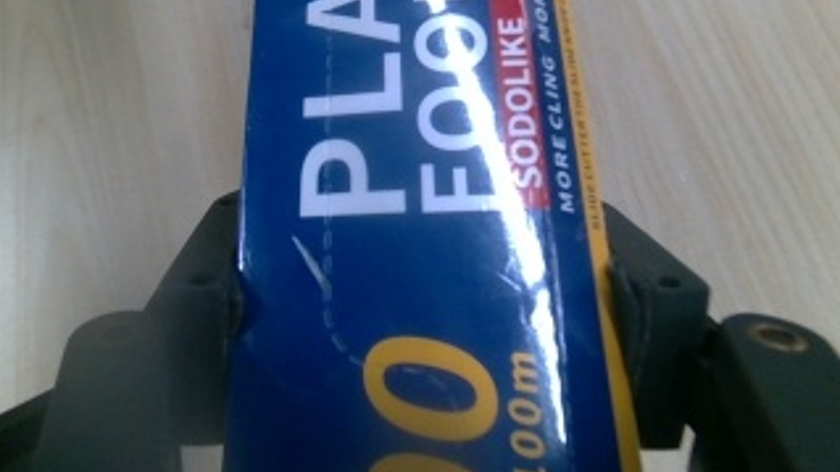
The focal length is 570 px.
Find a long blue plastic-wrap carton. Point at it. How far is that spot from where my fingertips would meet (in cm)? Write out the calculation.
Where the fingertips would meet: pixel (399, 238), depth ≈ 11.2 cm
Long blue plastic-wrap carton: pixel (430, 399), depth ≈ 6.9 cm
Forward = object depth − fingertip depth = 6.9 − 11.2 = -4.3 cm
Right of the fingertips ≈ 0.0 cm
Down from the fingertips ≈ 1.6 cm
Total distance = √(forward² + right² + down²) = √((-4.3)² + 0.0² + 1.6²) = 4.6 cm
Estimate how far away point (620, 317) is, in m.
0.072
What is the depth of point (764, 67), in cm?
20.0
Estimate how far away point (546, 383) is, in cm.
6.7
